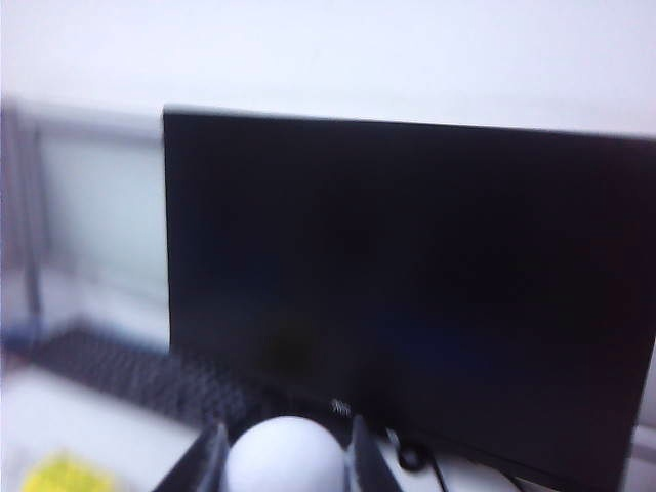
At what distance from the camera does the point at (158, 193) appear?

29.0 in.

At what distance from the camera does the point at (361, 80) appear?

22.7 in.

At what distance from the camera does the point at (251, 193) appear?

20.5 in.

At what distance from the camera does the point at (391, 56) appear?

21.9 in.

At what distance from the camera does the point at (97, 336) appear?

31.3 in.

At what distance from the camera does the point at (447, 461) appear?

22.9 in.

